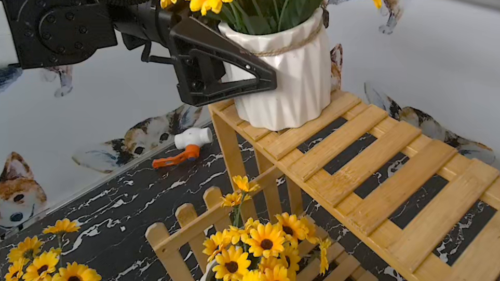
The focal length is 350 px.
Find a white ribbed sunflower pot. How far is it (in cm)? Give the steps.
Pixel: (292, 50)
Edges: (273, 34), (289, 127)
Size in pixels = sqrt((289 - 273)^2 + (127 - 34)^2) = 94 px
Actual size ≈ 7.5 cm
Distance = focal length * actual size / size in pixels = 350 * 7.5 / 94 = 27.9 cm
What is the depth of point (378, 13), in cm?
65.4
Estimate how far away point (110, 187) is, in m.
0.68
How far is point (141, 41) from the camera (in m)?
0.32
